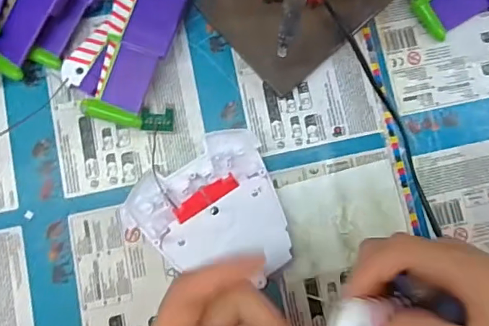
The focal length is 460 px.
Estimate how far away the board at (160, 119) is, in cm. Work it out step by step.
Opposite edges: (141, 119), (175, 119)
Real size ≈ 2.6 cm
Apparent size = 175 - 141 = 34 px
Distance = focal length · real size / apparent size = 460 · 2.6 / 34 = 35.2 cm
